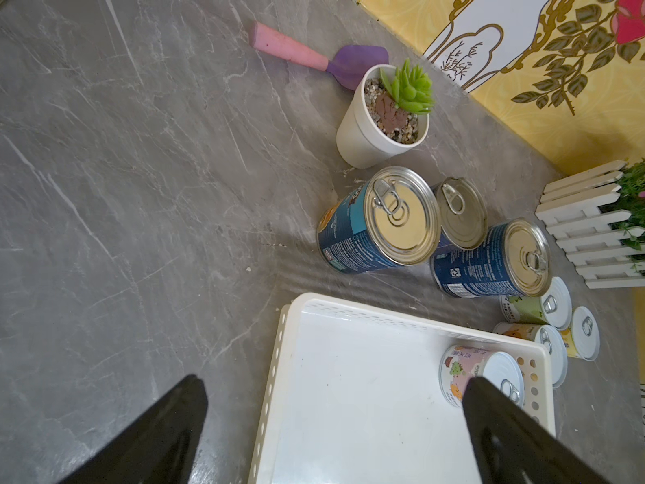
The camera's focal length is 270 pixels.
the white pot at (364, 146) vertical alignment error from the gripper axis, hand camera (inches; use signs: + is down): -1.3
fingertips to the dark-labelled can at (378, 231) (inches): 6.1
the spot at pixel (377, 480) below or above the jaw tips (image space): below
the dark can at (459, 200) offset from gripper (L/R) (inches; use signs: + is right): +5.4
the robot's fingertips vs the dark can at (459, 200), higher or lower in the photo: lower
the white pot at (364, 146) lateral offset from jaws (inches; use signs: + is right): +1.6
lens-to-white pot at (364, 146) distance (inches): 12.4
